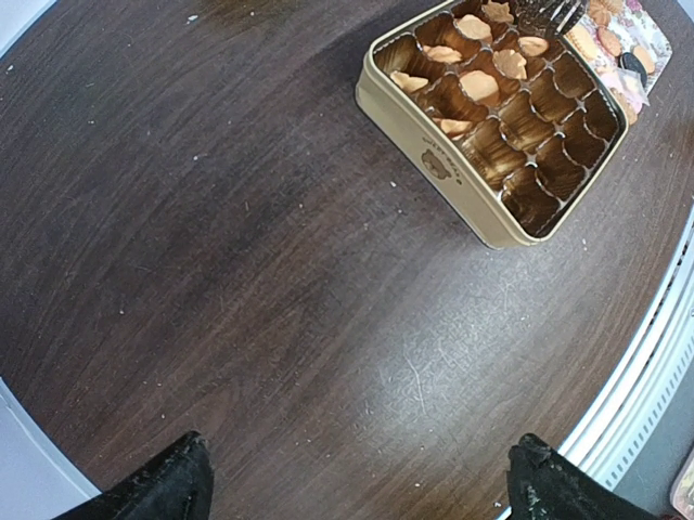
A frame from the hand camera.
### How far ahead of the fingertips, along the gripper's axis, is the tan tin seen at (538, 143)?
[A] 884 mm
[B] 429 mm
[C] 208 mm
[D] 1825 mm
C

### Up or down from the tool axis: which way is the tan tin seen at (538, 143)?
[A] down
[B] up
B

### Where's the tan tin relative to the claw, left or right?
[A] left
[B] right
B

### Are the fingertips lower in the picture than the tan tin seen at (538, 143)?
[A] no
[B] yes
B

